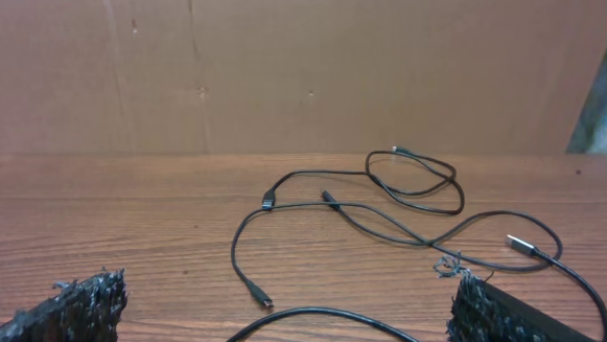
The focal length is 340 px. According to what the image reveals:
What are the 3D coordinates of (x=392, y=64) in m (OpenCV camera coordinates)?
(0.149, -0.179, 0.572)

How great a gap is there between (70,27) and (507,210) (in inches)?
28.67

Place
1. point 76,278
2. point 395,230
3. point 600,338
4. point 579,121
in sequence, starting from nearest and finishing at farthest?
1. point 600,338
2. point 76,278
3. point 395,230
4. point 579,121

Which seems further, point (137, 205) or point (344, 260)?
point (137, 205)

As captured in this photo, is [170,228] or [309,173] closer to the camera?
[170,228]

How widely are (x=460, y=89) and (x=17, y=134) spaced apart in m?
0.824

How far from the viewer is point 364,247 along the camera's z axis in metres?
0.394

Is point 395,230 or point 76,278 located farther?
point 395,230

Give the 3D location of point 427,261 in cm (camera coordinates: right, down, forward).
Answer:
(13.4, 9.9, 37.2)

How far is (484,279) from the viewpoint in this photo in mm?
349

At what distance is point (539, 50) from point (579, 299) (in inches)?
16.45

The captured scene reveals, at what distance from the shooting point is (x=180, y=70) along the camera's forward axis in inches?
22.64

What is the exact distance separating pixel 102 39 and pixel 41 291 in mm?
416

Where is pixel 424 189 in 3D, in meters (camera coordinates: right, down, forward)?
(0.181, 0.028, 0.513)

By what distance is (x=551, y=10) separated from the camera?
53.8cm

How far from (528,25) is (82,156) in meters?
0.816

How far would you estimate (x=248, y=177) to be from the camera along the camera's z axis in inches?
21.81

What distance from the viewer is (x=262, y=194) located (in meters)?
0.504

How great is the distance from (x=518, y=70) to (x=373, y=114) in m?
0.249

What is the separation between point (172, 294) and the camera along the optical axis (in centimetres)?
32.8

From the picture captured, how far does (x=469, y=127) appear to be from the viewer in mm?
620

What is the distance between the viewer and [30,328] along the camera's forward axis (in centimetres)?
6.1

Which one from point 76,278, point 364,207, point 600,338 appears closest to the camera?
point 600,338
